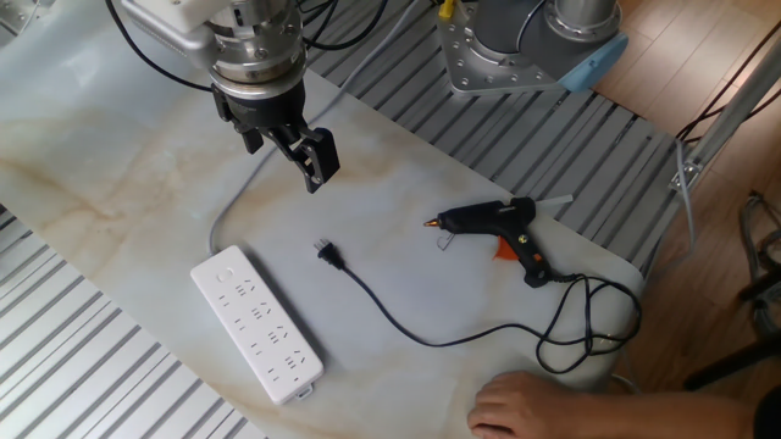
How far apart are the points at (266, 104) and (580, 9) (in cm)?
50.9
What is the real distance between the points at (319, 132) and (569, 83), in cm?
51.0
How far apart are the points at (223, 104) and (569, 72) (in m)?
0.544
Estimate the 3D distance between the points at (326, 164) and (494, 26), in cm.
51.5
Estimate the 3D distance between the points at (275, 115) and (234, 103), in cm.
3.7
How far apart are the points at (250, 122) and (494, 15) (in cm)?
56.5
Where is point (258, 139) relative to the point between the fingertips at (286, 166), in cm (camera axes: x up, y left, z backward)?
3.1, 3.3, -0.3
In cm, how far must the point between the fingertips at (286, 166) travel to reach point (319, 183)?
5.9
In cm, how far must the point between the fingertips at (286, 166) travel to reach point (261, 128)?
7.4
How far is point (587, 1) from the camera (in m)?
0.776
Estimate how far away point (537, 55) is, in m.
0.911
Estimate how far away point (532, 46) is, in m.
0.909
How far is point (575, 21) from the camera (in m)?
0.812
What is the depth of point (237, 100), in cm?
51.1
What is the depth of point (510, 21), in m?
0.919
